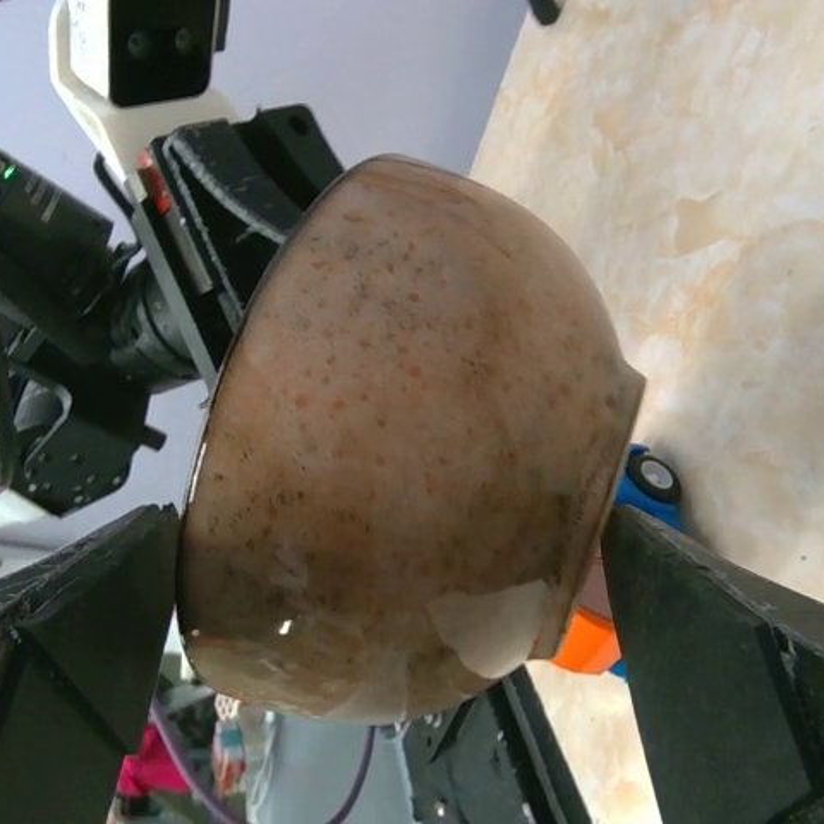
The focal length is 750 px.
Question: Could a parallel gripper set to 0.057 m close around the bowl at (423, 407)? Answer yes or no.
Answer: no

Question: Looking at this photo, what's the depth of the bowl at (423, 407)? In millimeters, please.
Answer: 121 mm

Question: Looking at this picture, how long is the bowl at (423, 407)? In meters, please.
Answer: 0.11 m

